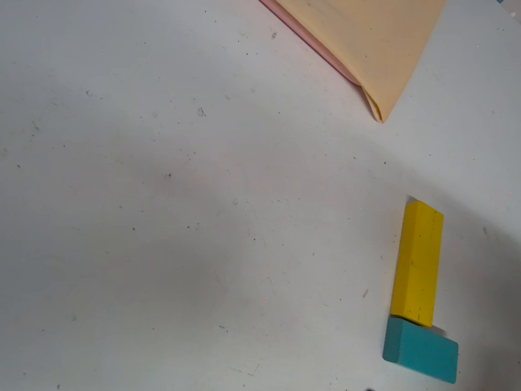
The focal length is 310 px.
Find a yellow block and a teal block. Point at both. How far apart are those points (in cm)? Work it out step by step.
Yellow block: pixel (415, 286), depth: about 23.5 cm
Teal block: pixel (415, 347), depth: about 22.2 cm
Offset across the image: about 3.9 cm
Depth offset = 23.5 - 22.2 = 1.3 cm
Total distance = sqrt(offset across the image^2 + depth offset^2) = sqrt(3.9^2 + 1.3^2) = 4.1 cm
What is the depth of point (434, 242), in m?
0.251
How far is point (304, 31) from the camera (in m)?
0.242
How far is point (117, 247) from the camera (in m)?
0.169
